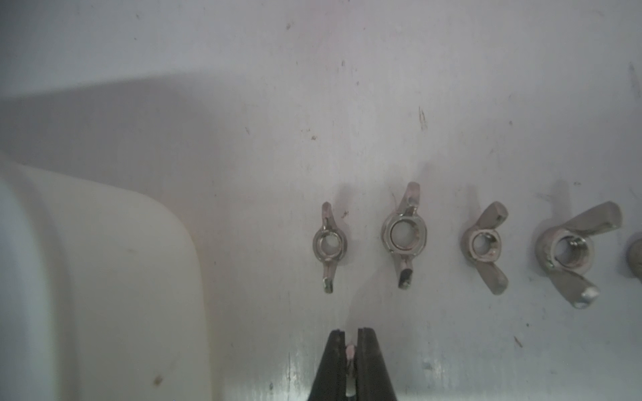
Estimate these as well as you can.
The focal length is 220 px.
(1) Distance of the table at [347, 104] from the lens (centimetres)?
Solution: 11.4 cm.
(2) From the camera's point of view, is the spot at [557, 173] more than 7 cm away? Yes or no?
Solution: Yes.
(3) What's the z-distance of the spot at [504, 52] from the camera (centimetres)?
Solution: 11.0 cm.
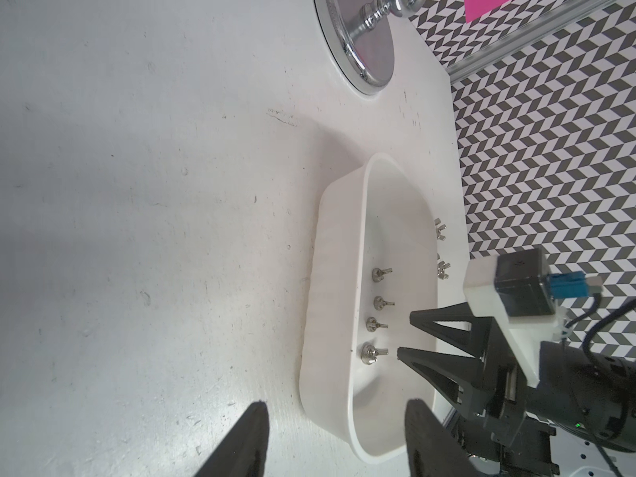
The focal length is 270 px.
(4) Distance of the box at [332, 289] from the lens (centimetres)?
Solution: 21.7 cm.
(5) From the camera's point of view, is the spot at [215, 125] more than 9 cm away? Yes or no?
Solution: Yes.
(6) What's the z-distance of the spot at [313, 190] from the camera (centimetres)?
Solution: 26.7 cm.
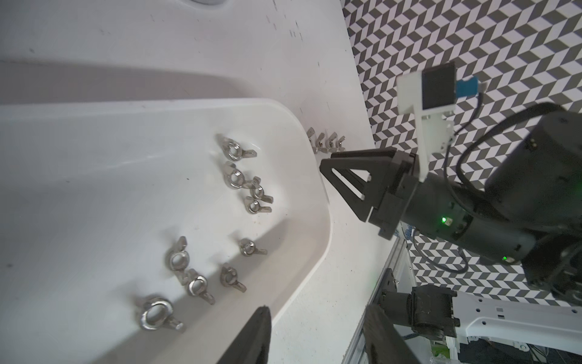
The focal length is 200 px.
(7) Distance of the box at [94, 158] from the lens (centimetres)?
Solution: 13.7 cm.
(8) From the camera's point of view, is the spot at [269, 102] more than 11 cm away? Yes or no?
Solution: Yes.
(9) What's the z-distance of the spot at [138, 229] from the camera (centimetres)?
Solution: 14.8 cm.
